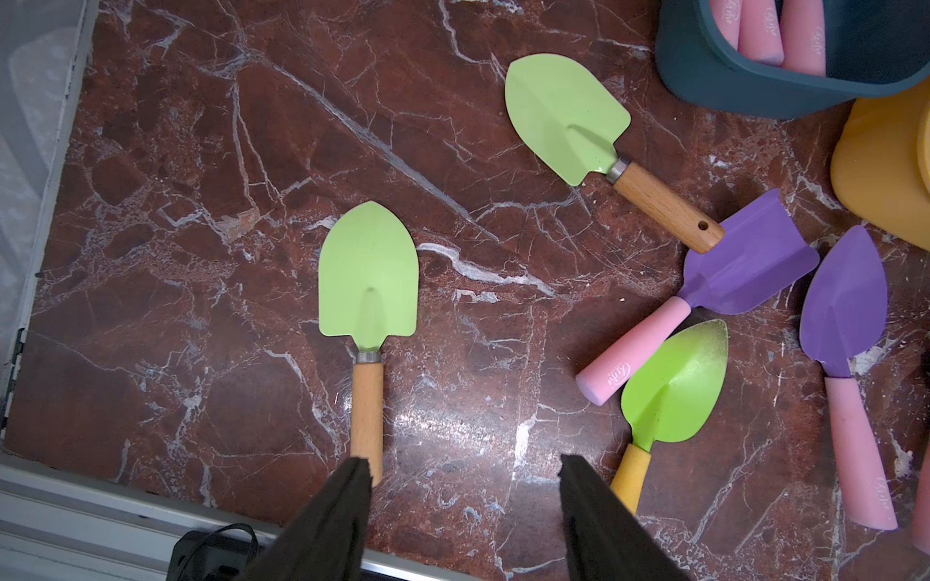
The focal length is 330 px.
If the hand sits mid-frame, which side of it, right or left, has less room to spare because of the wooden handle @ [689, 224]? right
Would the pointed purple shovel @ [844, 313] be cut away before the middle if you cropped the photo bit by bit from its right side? yes
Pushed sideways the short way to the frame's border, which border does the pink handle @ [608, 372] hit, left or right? right
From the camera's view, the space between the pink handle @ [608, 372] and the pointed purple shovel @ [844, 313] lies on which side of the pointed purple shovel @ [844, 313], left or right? left
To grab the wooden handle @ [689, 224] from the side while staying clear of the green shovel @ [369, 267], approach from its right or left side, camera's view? right
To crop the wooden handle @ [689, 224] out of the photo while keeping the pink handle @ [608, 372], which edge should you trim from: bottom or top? top
